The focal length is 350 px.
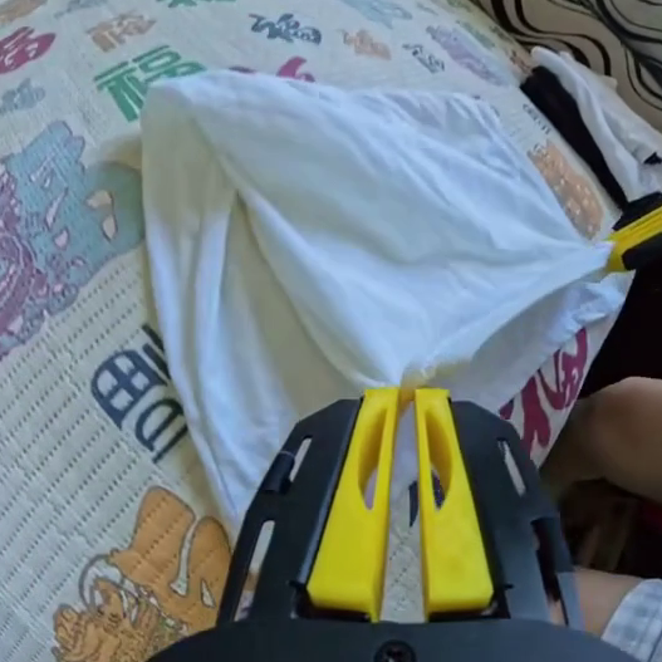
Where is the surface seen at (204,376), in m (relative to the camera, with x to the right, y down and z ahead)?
(-0.067, 0.022, 0.181)

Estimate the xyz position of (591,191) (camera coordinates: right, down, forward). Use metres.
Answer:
(0.395, -0.240, 0.438)

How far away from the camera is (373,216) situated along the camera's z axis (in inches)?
9.28

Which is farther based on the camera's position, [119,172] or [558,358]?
[558,358]

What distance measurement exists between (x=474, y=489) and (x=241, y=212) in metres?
0.210

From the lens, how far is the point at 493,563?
0.054 metres

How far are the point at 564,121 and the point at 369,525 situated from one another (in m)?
0.691

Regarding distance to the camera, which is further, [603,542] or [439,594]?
[603,542]

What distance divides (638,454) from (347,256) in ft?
1.336

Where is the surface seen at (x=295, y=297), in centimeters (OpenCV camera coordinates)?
(-2.1, -2.0, 21.0)

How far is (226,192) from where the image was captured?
21.9 cm

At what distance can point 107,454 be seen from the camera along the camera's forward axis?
163mm

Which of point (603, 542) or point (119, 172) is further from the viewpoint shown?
point (603, 542)

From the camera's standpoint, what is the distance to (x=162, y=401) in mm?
180

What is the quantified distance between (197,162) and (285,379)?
157mm

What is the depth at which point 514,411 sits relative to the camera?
9.87 inches

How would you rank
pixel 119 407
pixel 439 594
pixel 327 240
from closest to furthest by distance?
pixel 439 594 → pixel 119 407 → pixel 327 240

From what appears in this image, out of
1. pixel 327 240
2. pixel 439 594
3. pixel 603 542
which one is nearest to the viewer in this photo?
pixel 439 594

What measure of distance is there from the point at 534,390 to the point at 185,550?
0.285m

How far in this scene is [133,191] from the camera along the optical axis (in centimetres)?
21.0

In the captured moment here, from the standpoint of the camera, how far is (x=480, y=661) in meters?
0.034

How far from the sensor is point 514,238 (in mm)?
277
